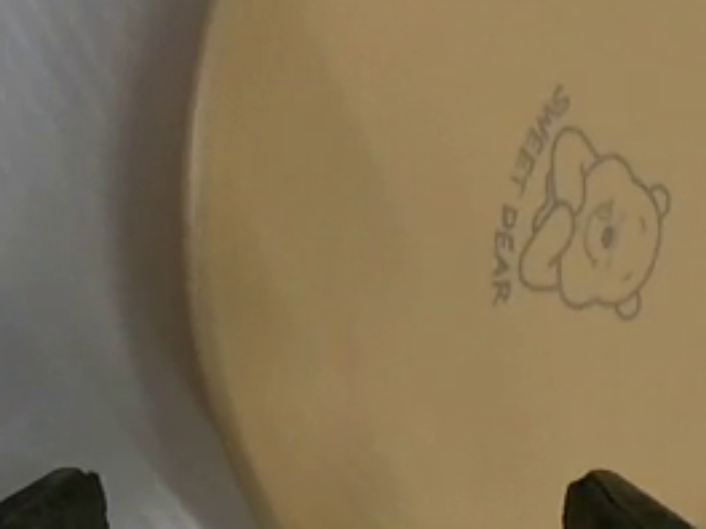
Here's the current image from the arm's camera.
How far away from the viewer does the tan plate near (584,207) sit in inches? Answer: 8.6
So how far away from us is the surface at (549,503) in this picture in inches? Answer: 8.5
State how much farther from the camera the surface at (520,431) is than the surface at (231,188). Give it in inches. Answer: 1.3
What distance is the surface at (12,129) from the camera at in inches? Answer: 6.3
